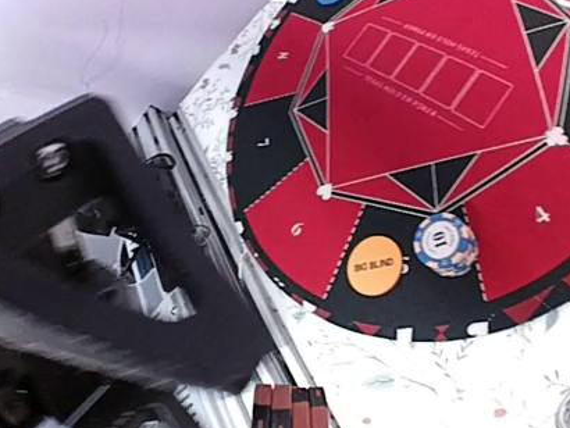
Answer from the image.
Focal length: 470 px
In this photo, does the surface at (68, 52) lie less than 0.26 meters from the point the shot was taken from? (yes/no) no
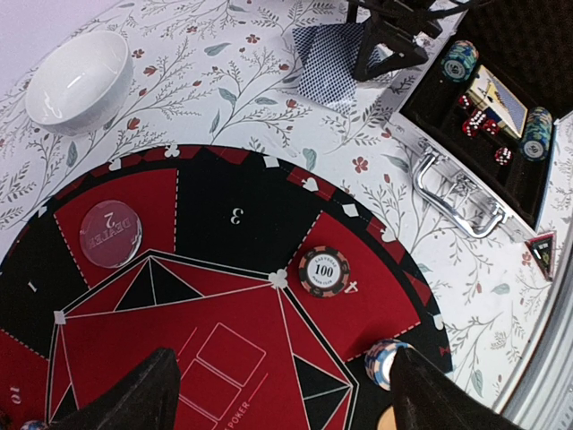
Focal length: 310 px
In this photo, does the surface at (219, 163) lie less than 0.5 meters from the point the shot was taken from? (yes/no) yes
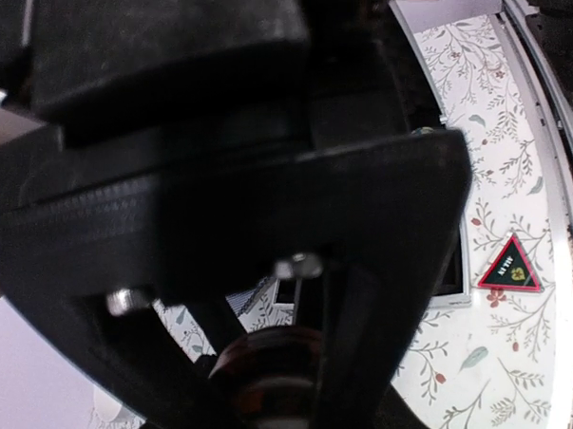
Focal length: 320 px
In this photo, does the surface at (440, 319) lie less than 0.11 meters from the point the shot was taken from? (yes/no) no
